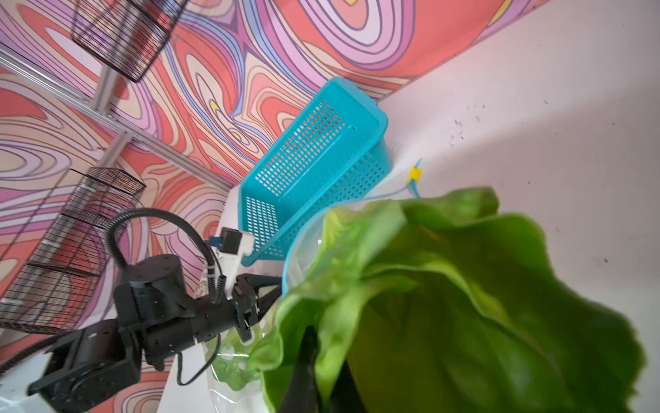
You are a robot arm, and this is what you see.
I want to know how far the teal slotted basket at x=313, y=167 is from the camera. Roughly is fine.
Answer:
61 cm.
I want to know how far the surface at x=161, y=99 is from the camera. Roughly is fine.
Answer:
67 cm.
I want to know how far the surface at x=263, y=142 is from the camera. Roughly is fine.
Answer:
76 cm.
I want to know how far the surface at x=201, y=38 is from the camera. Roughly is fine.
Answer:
52 cm.
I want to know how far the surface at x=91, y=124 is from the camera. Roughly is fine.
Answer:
69 cm.
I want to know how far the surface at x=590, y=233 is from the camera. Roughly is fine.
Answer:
23 cm.
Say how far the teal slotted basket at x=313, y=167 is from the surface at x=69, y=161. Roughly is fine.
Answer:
68 cm.
